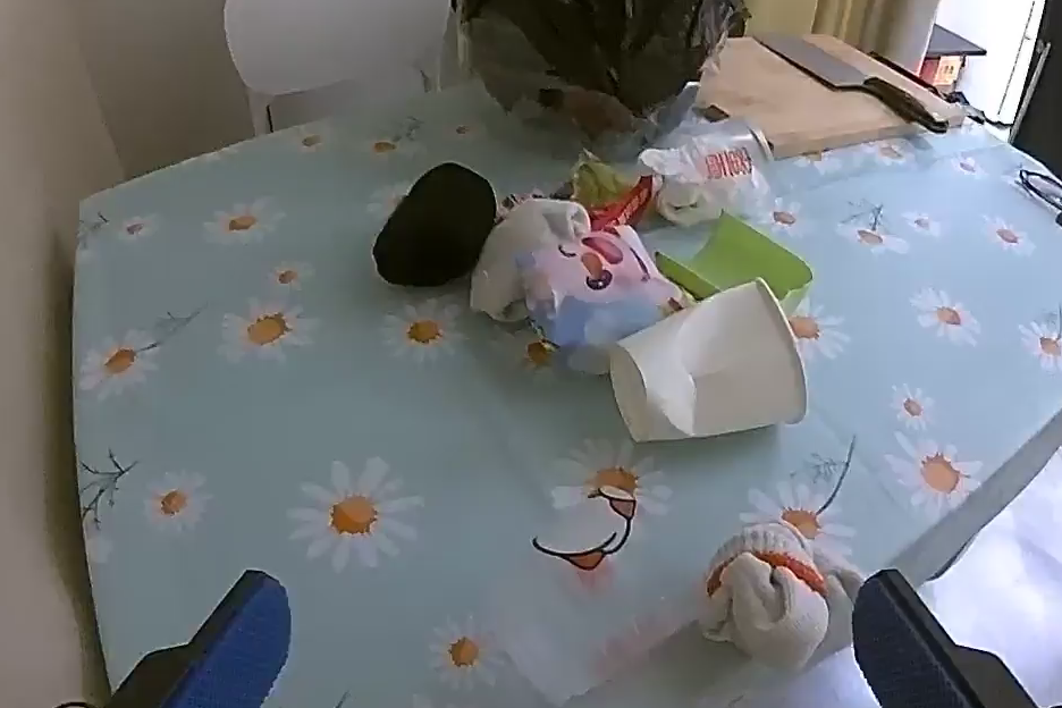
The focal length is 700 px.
**Question:** Of two statements, 'the white paper cup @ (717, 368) is left of the centre' and 'the white paper cup is right of the centre', which is false, the first or the second?
**Answer:** the first

**Question:** Is the statement that the white paper cup outsizes the plastic bag @ (591, 9) in real life untrue?
**Answer:** yes

**Question:** Which would you need a bigger bag to carry, the plastic bag @ (591, 9) or the white paper cup?
**Answer:** the plastic bag

**Question:** Which way, right or left, is the wrong direction to pan the camera to centre the white paper cup?
**Answer:** left

